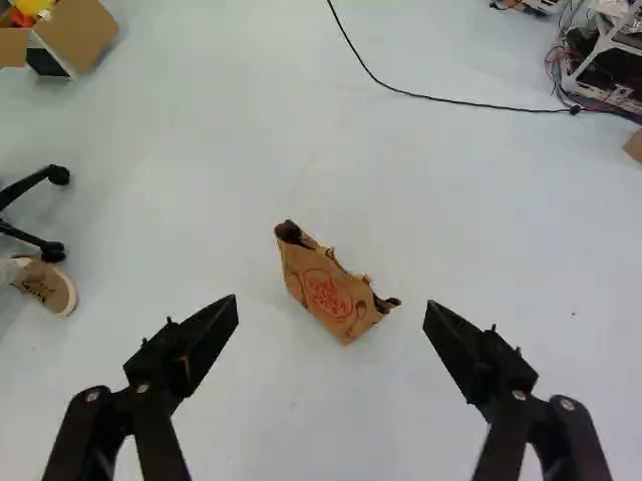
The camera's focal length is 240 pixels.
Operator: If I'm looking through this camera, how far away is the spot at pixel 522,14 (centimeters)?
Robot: 160.1cm
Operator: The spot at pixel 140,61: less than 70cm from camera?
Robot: No
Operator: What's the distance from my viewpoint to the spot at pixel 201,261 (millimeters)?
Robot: 936mm
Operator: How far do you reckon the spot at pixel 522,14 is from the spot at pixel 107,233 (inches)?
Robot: 111.6in
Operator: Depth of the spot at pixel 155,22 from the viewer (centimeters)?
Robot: 145.6cm
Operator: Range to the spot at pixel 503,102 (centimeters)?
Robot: 127.9cm
